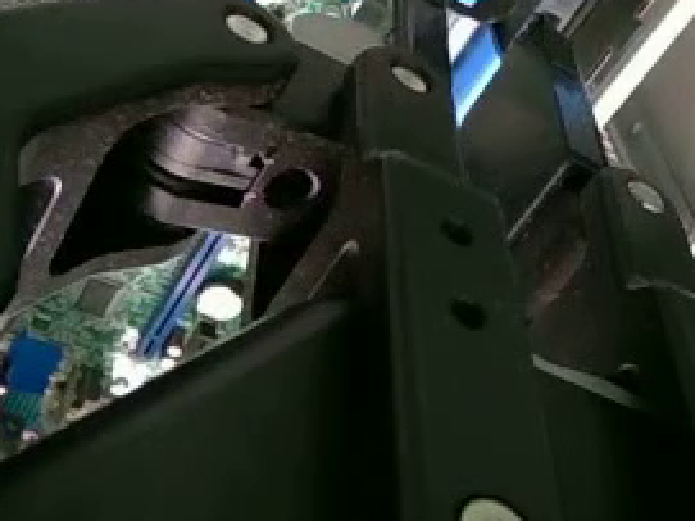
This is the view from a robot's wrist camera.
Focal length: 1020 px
1. How far away from the viewer does the point at [98, 345] sit? Tell me briefly.
47.5 centimetres, roughly.
2. Assess if the point at [152, 514] is at a larger distance from the camera than the point at [434, 132].
No
3. The point at [70, 342]: how much farther than the point at [311, 355]? Tell me briefly.
By about 38.8 centimetres.
4. how far away is the point at [527, 44] from the camera in this shot
Tell me briefly.
About 14.9 centimetres.
5. Estimate how far from the lens the point at [142, 85] is. Tell me briefly.
9.4 centimetres or so.
